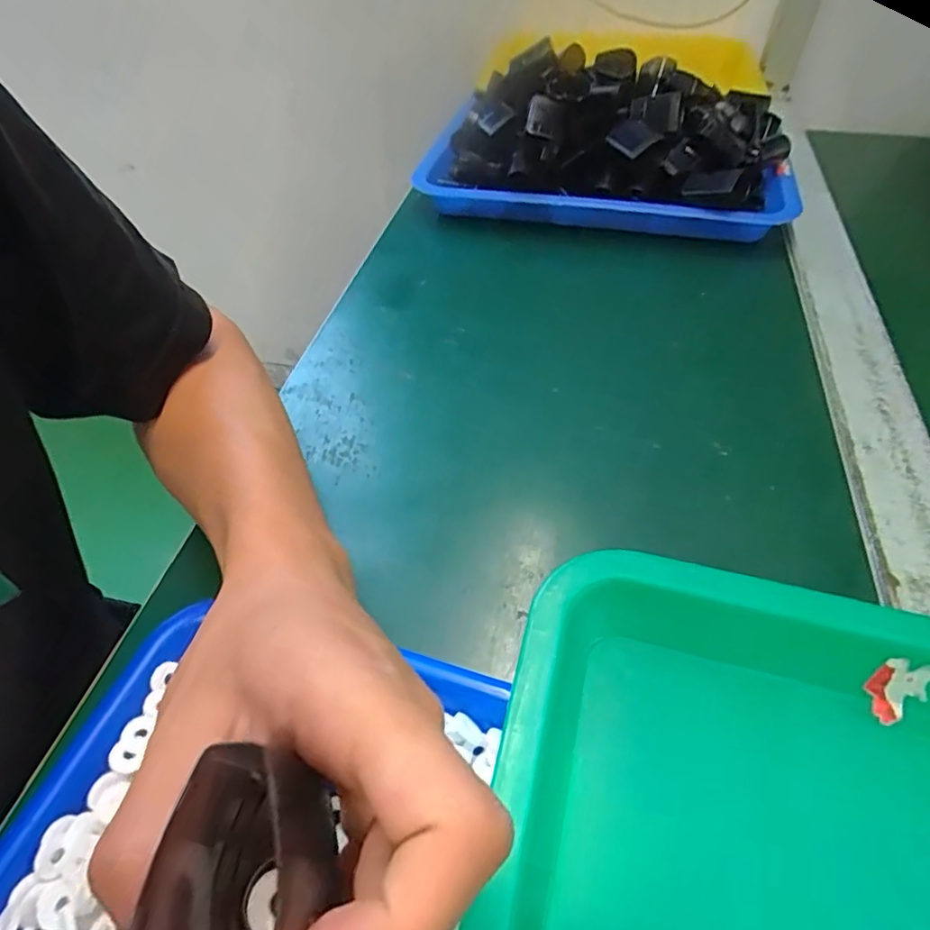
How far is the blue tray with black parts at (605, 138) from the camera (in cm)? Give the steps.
Edge pixels: (413, 173), (802, 208)
True size ≈ 36.5 cm
Size in pixels = √((802 - 413)² + (208 - 173)²) = 391 px
Focal length ≈ 580 px
Distance from the camera = focal length × true size / size in pixels = 580 × 36.5 / 391 = 54.1 cm
